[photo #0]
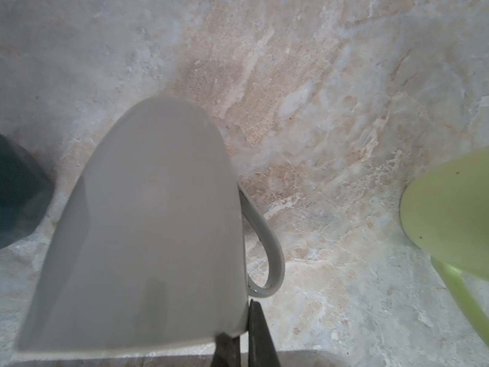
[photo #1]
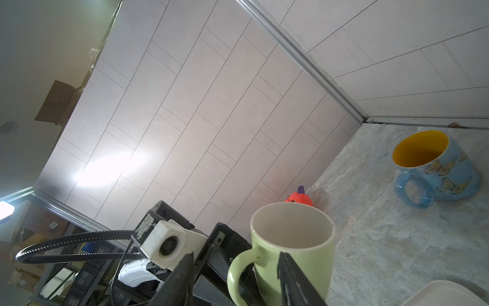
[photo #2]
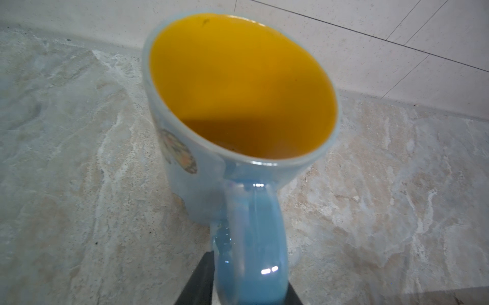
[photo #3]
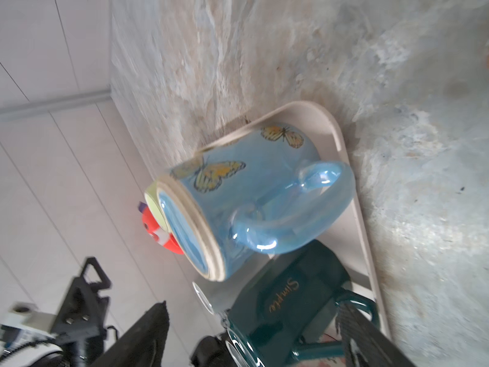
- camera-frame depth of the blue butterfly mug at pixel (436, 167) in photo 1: 30 centimeters
